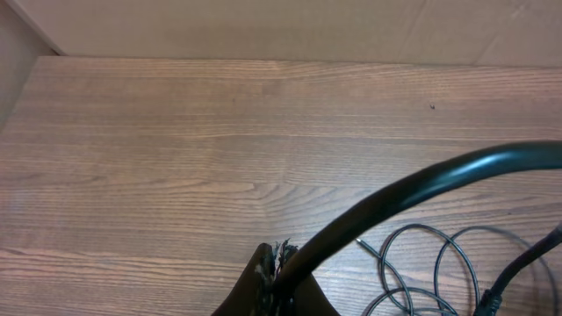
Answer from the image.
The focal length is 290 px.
In this image, the depth of point column 429, row 207 is roughly 443 millimetres.
The 3D distance between point column 429, row 207 and point column 303, row 203 comes to 197 millimetres.
The depth gap between point column 346, row 238 and the farther point column 135, row 163 is 424 millimetres.
The extra depth of point column 248, row 71 over point column 548, row 274 is 159 millimetres.
In the real scene, point column 548, row 274 and point column 69, row 38 are separated by 902 millimetres, point to point.
Point column 303, row 203 lies at roughly 453 millimetres from the camera.
